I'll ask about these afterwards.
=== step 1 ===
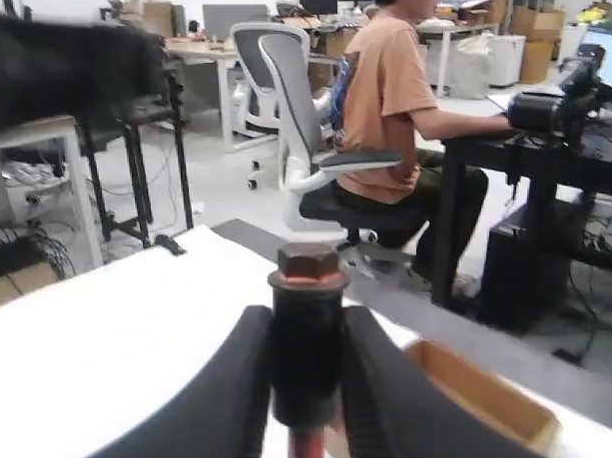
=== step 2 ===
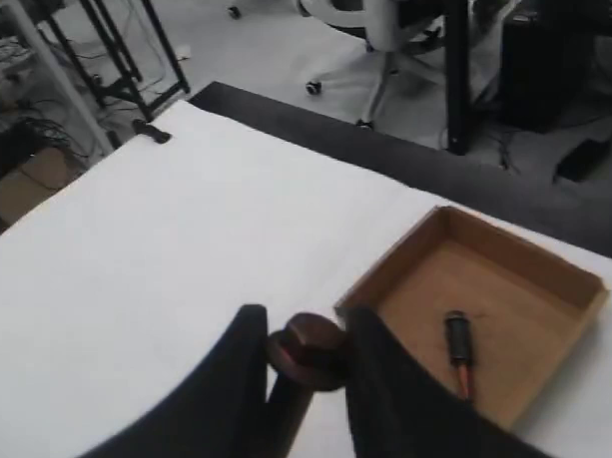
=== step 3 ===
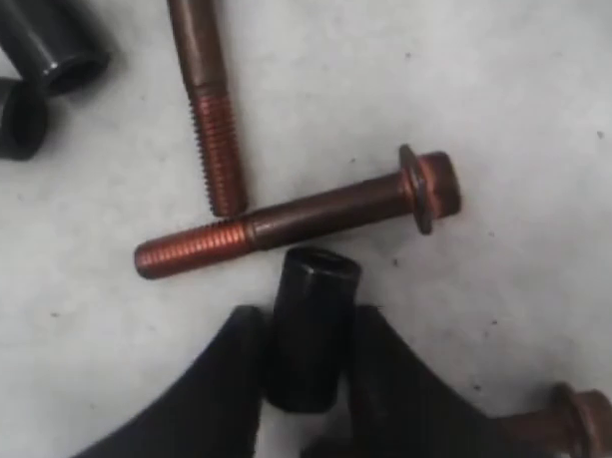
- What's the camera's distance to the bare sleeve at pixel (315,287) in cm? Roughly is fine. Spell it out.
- ten centimetres
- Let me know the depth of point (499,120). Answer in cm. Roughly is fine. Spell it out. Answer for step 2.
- one hundred sixty-five centimetres
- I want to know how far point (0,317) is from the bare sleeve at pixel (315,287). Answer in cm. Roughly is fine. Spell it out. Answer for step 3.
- eight centimetres
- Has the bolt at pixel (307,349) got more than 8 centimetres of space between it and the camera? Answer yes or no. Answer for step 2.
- yes
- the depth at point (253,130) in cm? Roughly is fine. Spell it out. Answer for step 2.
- sixty-eight centimetres
